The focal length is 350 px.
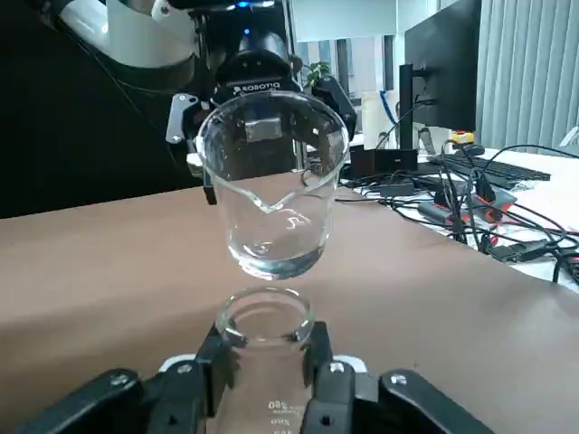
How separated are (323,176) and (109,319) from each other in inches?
16.36

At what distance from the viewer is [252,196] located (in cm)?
18.1

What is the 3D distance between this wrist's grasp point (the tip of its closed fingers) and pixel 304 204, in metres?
0.070

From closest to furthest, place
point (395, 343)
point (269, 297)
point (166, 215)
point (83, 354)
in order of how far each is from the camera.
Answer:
point (269, 297)
point (395, 343)
point (83, 354)
point (166, 215)

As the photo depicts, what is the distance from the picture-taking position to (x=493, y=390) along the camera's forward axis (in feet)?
0.960

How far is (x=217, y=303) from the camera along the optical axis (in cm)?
48.0

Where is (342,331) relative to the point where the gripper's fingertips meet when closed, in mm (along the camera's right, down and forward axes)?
(66, 72, 236)

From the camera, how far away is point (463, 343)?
0.351 m

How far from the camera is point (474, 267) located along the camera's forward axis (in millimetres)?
495

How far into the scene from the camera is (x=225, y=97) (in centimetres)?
26.1

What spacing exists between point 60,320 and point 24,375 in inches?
4.42

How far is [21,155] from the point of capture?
3.677ft

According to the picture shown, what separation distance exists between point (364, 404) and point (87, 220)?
3.660ft

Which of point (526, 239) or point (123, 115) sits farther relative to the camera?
point (123, 115)

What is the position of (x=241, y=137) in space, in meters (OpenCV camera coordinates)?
(-0.029, -0.047, 0.206)

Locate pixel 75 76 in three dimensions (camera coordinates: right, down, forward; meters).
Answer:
(-0.676, -0.447, 1.092)

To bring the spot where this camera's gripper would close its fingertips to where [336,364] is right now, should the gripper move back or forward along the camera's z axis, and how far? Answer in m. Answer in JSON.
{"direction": "back", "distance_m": 0.044}

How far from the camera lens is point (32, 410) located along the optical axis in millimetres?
329

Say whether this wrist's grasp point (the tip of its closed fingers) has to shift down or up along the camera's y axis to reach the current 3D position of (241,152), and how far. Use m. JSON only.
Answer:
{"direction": "up", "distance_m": 0.094}

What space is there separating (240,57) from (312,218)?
13.7cm

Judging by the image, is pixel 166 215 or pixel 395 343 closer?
pixel 395 343

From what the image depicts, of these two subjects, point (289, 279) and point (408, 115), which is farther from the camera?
point (408, 115)

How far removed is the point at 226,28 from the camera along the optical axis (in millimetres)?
250

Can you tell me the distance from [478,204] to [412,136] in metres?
0.527

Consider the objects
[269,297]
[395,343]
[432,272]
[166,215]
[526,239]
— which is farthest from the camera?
[166,215]

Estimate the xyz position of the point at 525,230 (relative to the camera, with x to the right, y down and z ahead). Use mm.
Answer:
(396, 20, 587)

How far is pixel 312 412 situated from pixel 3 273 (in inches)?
32.42
